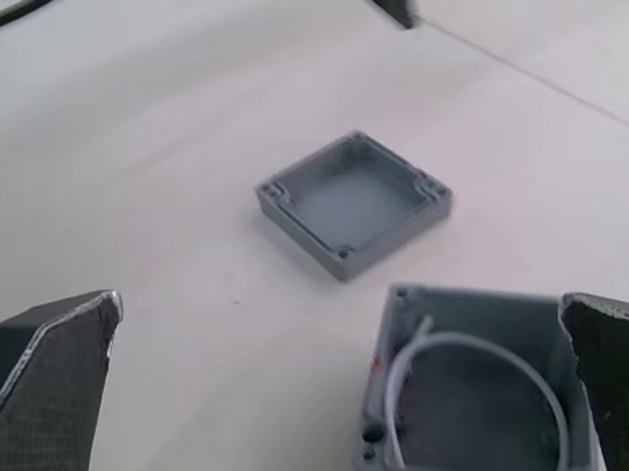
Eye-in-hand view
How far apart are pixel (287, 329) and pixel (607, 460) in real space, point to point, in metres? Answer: distance from pixel (287, 329) to pixel (607, 460) is roughly 0.210 meters
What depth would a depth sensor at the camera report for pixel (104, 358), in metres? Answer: Relative to the camera, pixel (104, 358) sits at a depth of 0.096 meters.
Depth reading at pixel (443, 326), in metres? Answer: From the look of it, pixel (443, 326) is 0.227 meters from the camera.
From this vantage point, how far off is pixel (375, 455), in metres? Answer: Pixel (375, 455) lies at roughly 0.189 meters from the camera.
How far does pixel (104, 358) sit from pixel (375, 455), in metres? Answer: The segment joining pixel (375, 455) and pixel (104, 358) has a length of 0.116 meters.
